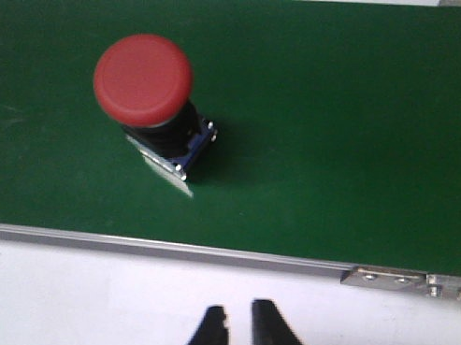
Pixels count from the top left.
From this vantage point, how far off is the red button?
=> 17.1 centimeters
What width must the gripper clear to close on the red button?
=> 3.7 centimeters
